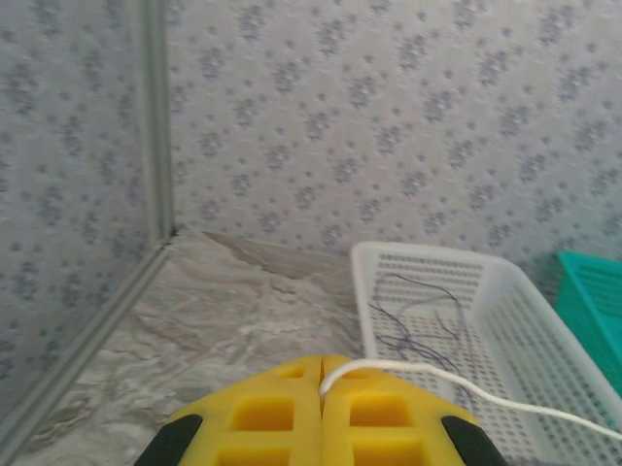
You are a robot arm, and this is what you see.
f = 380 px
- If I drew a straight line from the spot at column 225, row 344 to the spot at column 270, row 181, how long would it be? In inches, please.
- 11.4in
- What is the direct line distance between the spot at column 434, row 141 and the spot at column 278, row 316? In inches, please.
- 14.2in
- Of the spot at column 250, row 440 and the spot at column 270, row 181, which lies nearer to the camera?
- the spot at column 250, row 440
